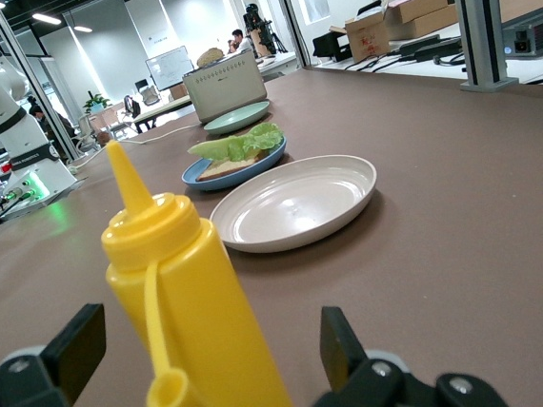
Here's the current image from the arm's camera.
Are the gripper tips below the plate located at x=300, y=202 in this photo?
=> Yes.
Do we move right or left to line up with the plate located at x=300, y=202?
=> Right.
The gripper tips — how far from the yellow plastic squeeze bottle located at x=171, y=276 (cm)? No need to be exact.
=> Roughly 5 cm.
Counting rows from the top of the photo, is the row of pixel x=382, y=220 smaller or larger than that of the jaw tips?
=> Smaller.
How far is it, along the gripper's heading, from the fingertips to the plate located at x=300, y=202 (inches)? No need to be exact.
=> Roughly 11 in.
